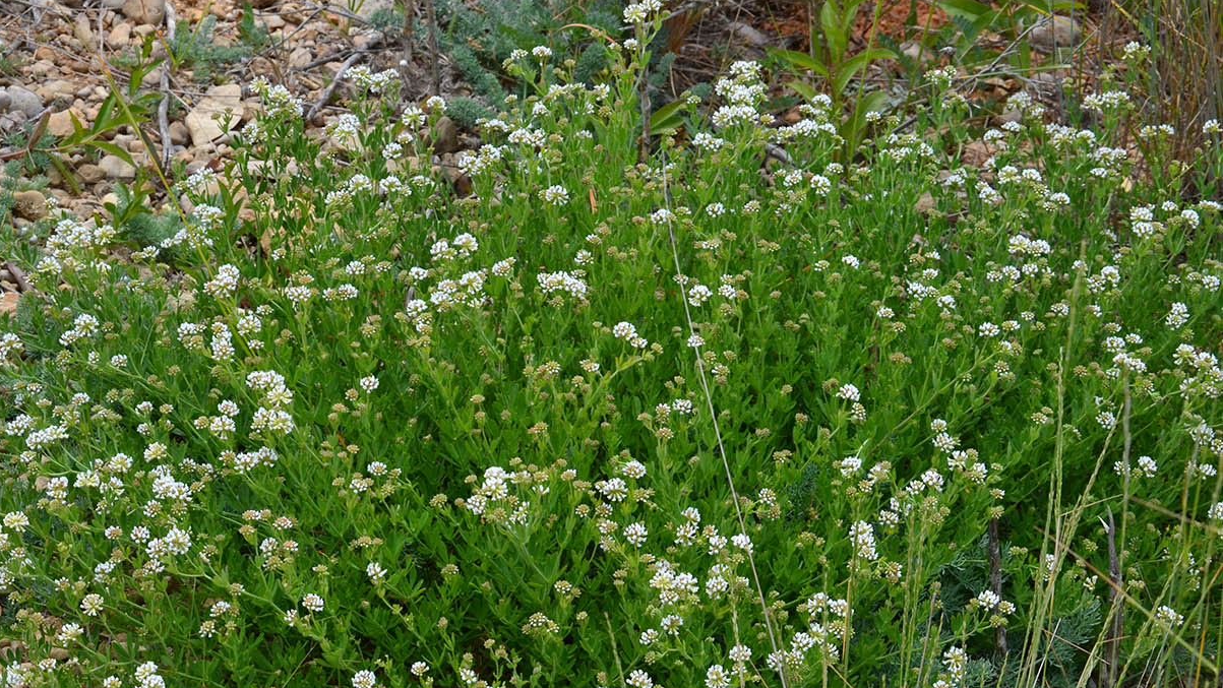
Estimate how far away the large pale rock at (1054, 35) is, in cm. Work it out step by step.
Edge pixels: (1027, 33), (1080, 33)
Real size: about 28.7 cm
Size in the image = 1080 - 1027 = 53 px
Focal length: about 1270 px
Distance = focal length * real size / size in the image = 1270 * 28.7 / 53 = 687.7 cm
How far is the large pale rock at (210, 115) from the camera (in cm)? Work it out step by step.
Edge pixels: (185, 125), (241, 89)
Real size: about 31.3 cm
Size in the image = sqrt((241 - 185)^2 + (125 - 89)^2) = 67 px
Distance = focal length * real size / size in the image = 1270 * 31.3 / 67 = 593.3 cm
